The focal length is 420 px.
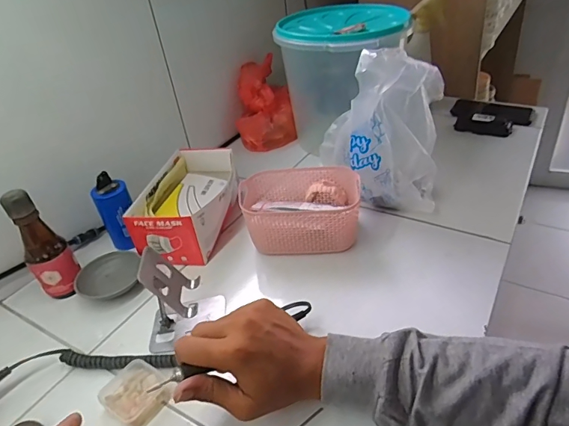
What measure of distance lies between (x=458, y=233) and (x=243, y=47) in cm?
62.2

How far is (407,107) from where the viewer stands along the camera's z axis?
607 millimetres

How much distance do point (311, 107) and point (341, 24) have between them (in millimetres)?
166

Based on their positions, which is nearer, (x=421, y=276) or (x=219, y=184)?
(x=421, y=276)

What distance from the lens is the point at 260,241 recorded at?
59.4 cm

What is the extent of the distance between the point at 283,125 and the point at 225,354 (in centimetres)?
57.8

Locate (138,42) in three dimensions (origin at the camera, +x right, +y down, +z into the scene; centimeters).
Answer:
(-24.7, -29.0, 72.3)

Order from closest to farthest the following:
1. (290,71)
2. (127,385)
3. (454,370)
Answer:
(454,370)
(127,385)
(290,71)

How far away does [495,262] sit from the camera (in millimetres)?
554

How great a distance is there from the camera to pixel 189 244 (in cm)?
59.3

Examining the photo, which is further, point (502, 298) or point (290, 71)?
point (502, 298)

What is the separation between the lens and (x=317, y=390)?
0.392 m

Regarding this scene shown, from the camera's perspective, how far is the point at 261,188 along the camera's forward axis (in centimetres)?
66.3

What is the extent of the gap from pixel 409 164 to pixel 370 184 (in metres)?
0.067

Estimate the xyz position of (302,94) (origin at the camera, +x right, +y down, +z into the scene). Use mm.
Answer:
(35, -232, 815)

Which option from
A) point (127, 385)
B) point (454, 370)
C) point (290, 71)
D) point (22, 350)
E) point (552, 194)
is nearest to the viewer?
point (454, 370)

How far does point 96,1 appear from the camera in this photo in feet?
2.196

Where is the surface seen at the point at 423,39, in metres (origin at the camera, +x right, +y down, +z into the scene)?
(0.297, -0.370, 0.878)

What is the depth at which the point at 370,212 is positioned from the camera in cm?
66.4

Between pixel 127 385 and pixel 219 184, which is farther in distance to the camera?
pixel 219 184

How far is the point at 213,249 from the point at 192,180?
0.475 ft

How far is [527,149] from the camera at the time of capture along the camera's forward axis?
0.807 metres

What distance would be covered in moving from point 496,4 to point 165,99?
0.847 metres
